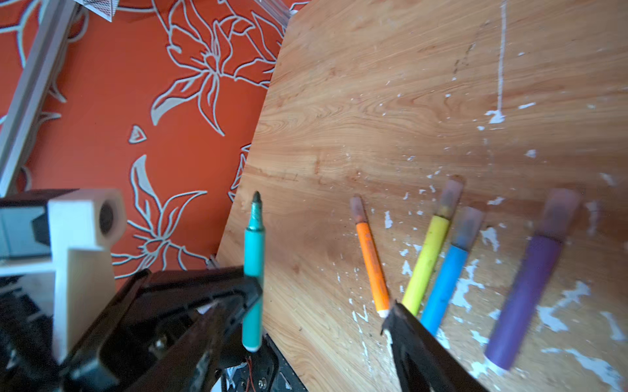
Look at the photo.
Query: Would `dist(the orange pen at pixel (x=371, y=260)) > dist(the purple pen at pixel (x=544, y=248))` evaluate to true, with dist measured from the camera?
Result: yes
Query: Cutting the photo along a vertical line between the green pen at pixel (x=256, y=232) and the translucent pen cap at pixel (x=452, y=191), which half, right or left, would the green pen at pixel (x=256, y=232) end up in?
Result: left
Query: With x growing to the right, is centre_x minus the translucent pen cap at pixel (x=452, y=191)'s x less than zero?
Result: yes
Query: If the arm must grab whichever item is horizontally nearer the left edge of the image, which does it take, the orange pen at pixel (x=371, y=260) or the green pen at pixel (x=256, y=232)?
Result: the green pen
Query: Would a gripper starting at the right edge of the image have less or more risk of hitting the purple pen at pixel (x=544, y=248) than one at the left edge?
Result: more
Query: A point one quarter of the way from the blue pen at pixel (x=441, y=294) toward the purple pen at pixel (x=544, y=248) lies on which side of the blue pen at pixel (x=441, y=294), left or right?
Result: right
